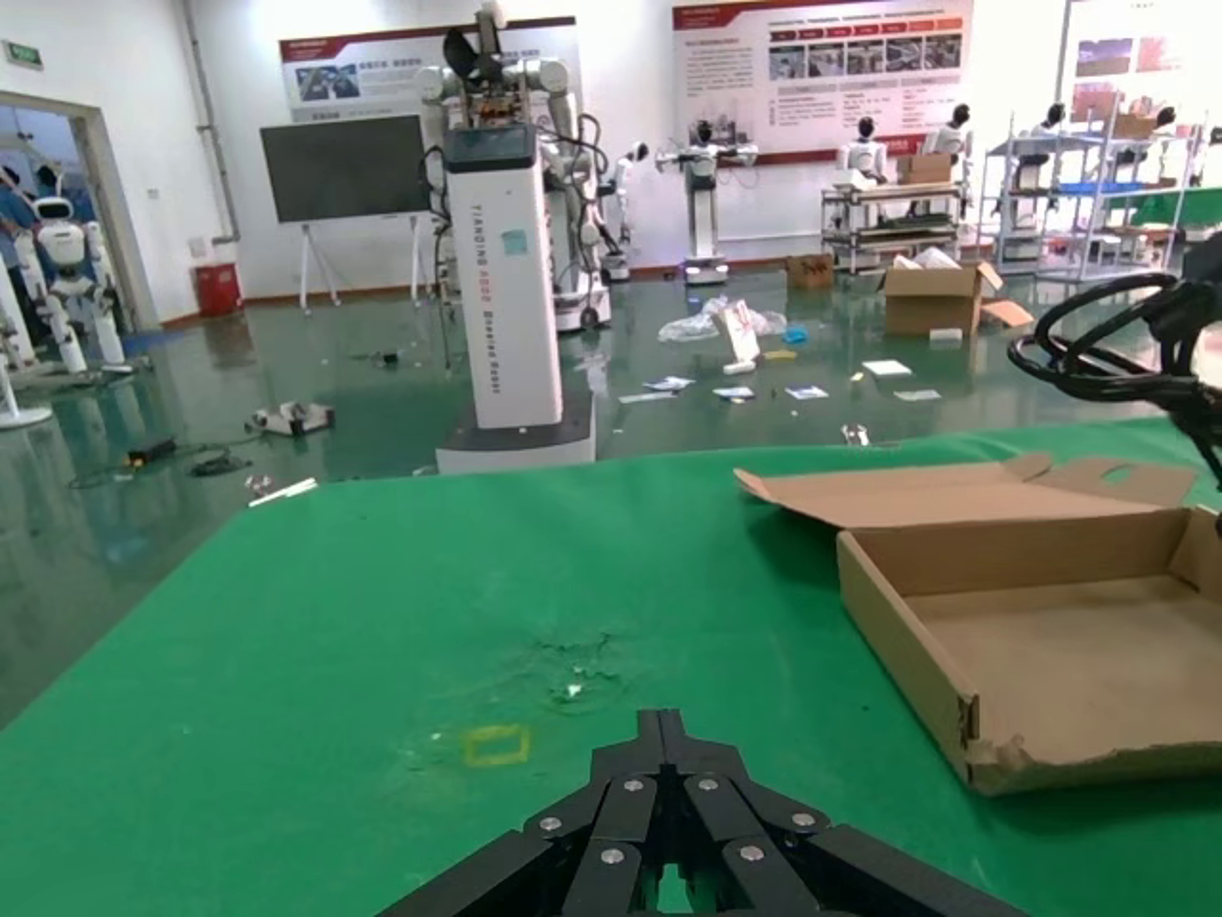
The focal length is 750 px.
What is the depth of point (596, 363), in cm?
406.8
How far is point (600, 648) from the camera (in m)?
0.502
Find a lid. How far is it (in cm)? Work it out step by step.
Location: (1020, 488)
Endpoints: (768, 501), (1195, 477)
Apparent size = √((1195 - 768)² + (501 - 477)²) = 428 px
Real size ≈ 33.2 cm
Distance = focal length · real size / apparent size = 750 · 33.2 / 428 = 58.2 cm
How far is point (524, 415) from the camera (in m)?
2.401
